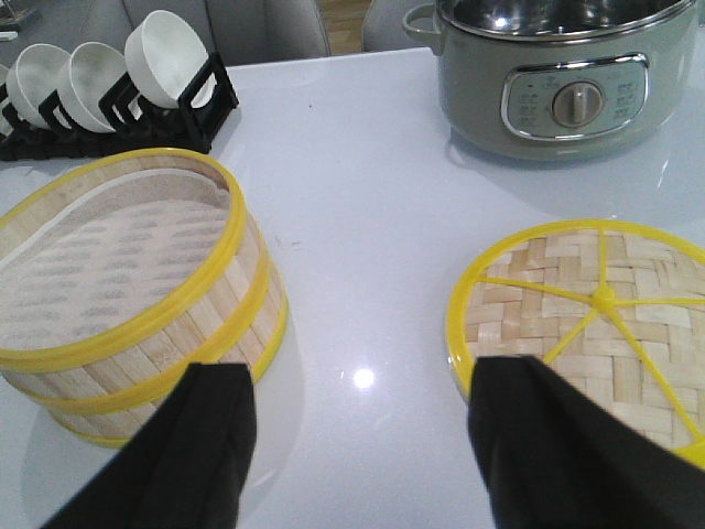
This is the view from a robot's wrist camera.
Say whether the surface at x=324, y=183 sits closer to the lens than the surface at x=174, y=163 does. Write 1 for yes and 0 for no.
0
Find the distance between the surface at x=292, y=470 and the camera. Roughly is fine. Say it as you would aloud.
Three hundred eighty-six millimetres
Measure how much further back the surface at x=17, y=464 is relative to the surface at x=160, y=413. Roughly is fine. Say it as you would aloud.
Three hundred forty-three millimetres
